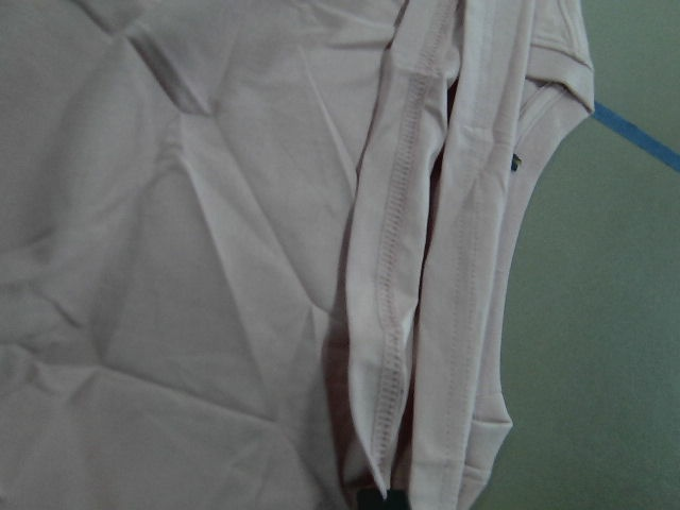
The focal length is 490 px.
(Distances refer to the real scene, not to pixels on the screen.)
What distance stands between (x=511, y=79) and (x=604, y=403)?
0.486ft

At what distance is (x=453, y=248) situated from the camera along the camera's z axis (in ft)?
0.64

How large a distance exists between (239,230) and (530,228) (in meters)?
0.13

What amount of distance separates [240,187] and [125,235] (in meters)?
0.04

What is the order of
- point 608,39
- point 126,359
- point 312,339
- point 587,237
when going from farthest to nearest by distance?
point 608,39 → point 587,237 → point 312,339 → point 126,359

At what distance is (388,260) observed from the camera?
0.605 feet

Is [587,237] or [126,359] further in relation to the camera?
[587,237]

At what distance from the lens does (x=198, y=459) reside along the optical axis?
0.495ft

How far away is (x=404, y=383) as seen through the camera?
0.558 ft

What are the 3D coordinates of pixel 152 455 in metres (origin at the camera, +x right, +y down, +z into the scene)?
(-0.057, 0.061, 0.147)

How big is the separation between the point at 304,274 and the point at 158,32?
0.10 m

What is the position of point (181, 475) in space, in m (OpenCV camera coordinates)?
(-0.048, 0.067, 0.149)

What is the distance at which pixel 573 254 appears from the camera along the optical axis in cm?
22.1

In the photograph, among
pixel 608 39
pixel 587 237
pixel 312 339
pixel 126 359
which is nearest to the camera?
pixel 126 359

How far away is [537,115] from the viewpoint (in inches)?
8.84

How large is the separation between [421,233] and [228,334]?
0.269 feet

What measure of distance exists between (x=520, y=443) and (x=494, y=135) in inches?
5.03

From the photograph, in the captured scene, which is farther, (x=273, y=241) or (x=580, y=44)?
(x=580, y=44)

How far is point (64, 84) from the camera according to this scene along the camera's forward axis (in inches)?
6.19

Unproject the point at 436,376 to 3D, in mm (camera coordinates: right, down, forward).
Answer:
(35, 46, 183)

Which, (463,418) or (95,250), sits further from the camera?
(463,418)

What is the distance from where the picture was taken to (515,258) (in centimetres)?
20.8

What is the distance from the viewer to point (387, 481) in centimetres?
16.2
